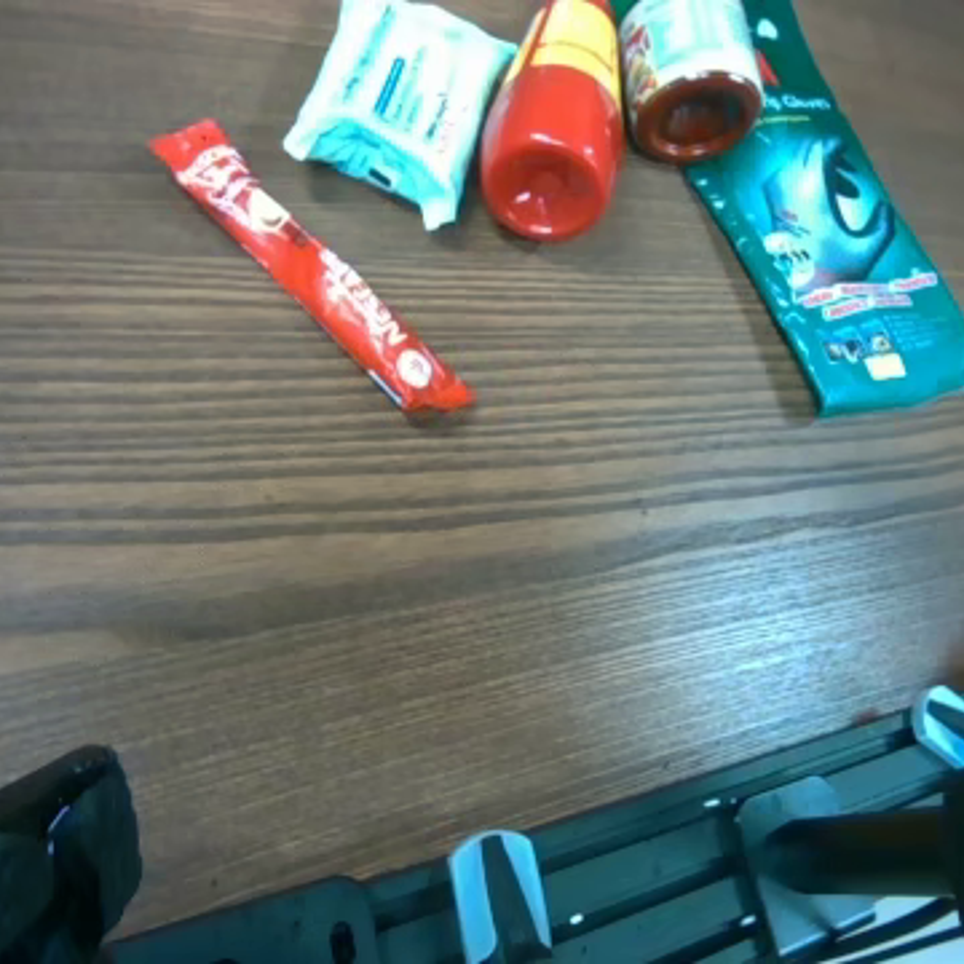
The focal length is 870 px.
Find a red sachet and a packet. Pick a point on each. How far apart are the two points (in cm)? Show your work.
Red sachet: at (322, 282), depth ≈ 33.0 cm
Packet: at (394, 108), depth ≈ 35.4 cm
Gap across the image ≈ 8.0 cm
Depth gap = 35.4 - 33.0 = 2.4 cm
Straight-line distance = √(gap across the image² + depth gap²) = √(8.0² + 2.4²) = 8.4 cm
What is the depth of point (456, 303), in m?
0.37
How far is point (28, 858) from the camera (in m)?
0.08
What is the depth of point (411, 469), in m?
0.33
